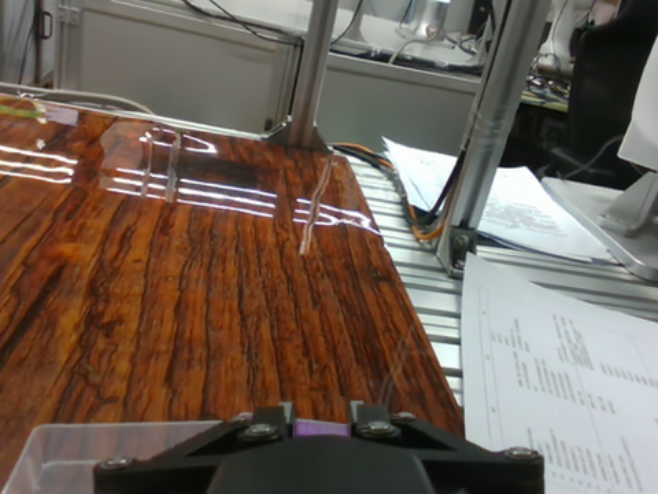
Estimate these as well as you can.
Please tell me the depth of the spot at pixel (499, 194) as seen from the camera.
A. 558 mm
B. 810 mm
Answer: B. 810 mm
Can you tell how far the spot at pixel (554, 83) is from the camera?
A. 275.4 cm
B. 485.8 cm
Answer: A. 275.4 cm
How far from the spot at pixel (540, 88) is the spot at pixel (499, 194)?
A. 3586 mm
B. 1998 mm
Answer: B. 1998 mm
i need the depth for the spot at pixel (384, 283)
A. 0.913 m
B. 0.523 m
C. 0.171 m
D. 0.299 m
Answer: B. 0.523 m
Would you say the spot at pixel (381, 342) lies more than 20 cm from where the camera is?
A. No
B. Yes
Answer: B. Yes
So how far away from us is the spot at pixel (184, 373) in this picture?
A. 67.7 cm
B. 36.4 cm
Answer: B. 36.4 cm
